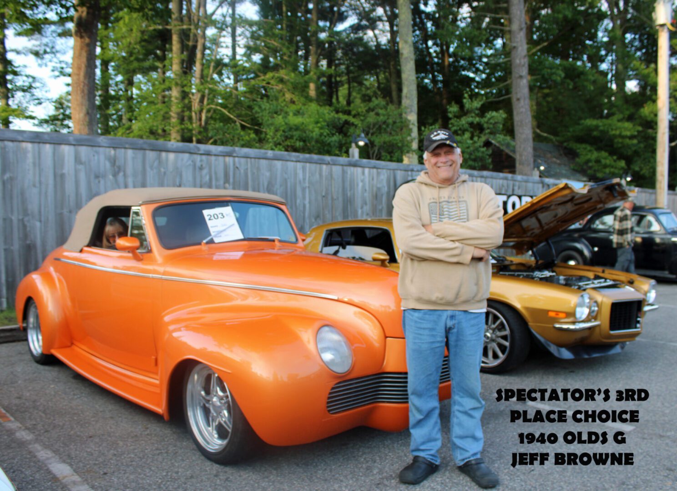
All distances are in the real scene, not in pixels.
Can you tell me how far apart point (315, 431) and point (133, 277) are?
1.99m

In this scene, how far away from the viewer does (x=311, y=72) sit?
2006 cm

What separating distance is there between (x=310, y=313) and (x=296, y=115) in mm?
12200

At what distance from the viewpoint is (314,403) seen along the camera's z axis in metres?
2.89

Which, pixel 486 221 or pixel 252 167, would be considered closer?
pixel 486 221

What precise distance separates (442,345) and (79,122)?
1086cm

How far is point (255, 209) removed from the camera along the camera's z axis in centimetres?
475

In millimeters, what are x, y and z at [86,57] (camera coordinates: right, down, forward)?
(-5196, -3884, 11320)

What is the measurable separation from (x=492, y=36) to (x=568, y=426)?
29767mm

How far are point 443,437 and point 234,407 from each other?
1.44 metres

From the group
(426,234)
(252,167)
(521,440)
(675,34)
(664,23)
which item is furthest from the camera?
(675,34)

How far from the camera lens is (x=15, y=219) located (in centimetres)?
662

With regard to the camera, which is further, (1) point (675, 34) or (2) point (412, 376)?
(1) point (675, 34)

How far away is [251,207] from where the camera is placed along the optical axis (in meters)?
4.73

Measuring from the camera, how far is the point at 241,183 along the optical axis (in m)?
8.59

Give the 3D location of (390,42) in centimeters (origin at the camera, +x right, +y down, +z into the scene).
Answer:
(320, -1251, 3378)

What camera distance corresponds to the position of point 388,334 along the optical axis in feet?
10.9

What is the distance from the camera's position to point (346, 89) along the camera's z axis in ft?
135

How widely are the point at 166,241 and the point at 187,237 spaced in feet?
0.57

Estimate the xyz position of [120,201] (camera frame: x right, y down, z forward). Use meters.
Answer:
(-1.82, -0.37, 4.58)

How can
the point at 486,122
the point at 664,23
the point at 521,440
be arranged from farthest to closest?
the point at 486,122, the point at 664,23, the point at 521,440

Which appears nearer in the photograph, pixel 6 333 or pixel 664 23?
pixel 6 333

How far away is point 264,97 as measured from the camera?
17922 mm
